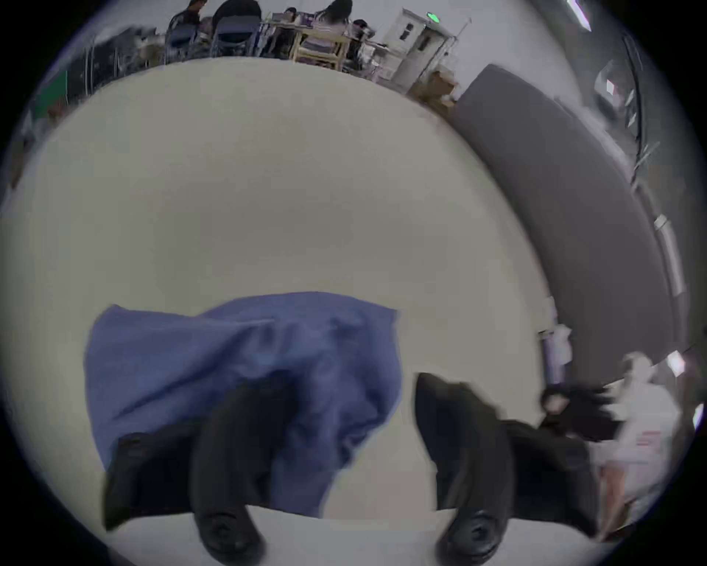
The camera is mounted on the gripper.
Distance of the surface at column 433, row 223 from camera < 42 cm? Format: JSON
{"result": true}
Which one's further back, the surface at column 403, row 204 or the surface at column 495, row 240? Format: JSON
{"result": "surface at column 495, row 240"}
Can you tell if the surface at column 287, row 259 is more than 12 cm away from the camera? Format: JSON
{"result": true}
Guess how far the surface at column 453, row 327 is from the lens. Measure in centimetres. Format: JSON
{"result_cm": 24.8}
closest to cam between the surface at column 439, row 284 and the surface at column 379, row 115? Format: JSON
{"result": "surface at column 439, row 284"}
